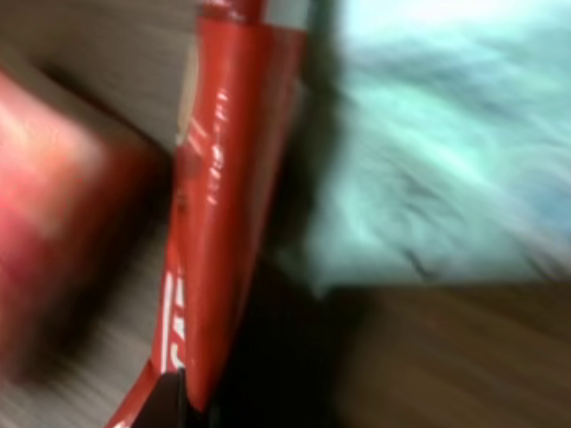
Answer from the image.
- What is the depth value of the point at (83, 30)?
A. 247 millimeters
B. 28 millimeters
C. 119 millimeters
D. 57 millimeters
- C
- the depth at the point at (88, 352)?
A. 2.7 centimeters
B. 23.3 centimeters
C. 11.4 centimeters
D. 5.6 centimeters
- C
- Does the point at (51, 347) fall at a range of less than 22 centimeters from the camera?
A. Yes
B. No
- A
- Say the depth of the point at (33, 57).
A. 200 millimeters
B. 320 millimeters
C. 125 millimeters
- C
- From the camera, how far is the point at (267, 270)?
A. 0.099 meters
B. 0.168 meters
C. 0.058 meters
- A
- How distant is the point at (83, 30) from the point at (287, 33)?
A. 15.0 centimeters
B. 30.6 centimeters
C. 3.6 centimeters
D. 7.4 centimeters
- D
